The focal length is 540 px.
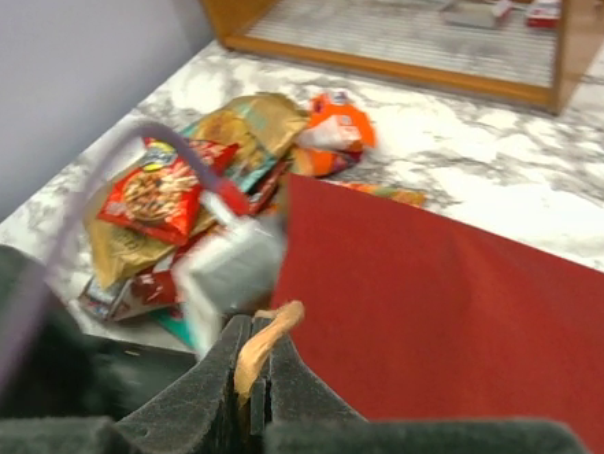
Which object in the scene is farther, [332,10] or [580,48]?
[332,10]

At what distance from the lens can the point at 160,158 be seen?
546mm

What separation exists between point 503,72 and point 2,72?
62.5 centimetres

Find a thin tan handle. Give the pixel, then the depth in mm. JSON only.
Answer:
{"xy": [274, 327], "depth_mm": 128}

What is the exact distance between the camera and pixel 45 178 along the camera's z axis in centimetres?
79.7

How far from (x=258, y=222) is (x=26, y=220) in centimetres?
60.9

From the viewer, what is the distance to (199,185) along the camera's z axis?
533 mm

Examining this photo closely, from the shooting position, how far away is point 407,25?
0.74 m

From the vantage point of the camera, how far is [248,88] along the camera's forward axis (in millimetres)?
757

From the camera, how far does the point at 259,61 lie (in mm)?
793

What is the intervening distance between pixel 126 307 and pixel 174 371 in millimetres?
274

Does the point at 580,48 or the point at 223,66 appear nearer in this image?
the point at 580,48

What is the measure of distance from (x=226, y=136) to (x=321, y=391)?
0.55 m

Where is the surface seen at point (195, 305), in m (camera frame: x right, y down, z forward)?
(-0.045, 0.033, 0.226)

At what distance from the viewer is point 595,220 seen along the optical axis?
487mm

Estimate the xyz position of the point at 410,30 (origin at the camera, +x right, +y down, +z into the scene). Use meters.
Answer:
(0.142, -0.258, 0.733)

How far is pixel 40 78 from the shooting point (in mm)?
732

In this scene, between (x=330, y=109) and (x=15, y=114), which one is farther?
(x=15, y=114)
